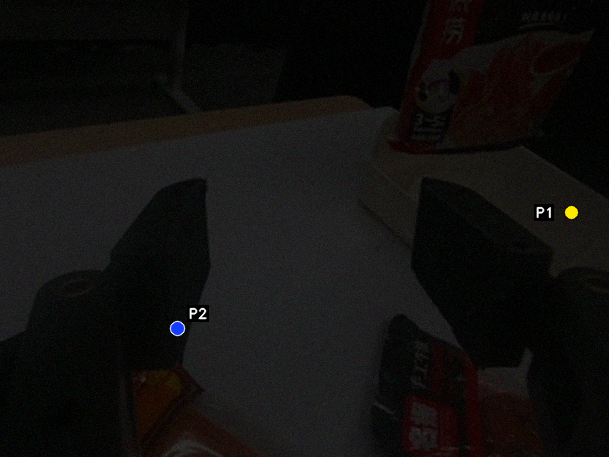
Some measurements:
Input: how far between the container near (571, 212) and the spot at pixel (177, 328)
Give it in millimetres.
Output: 429 millimeters
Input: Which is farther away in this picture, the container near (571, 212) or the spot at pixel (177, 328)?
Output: The container near (571, 212)
